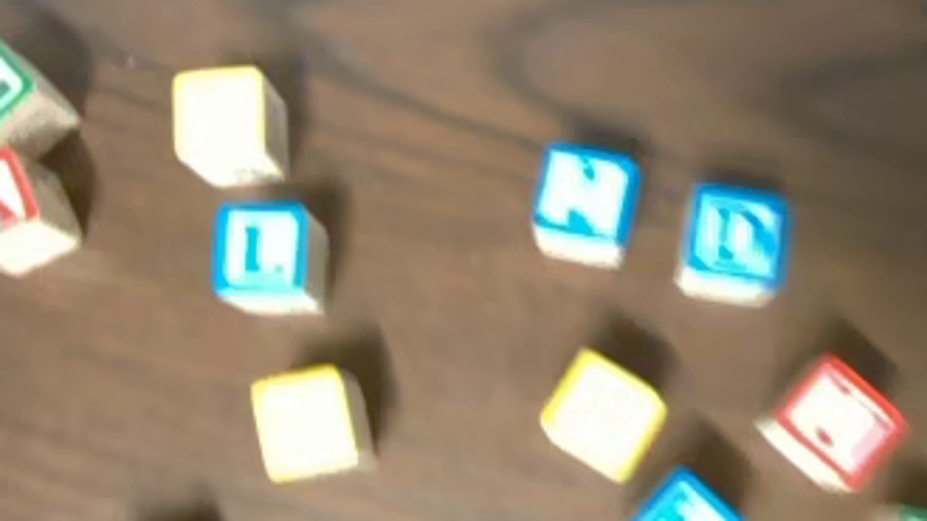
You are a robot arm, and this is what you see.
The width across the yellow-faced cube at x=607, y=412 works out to 3.4 centimetres.
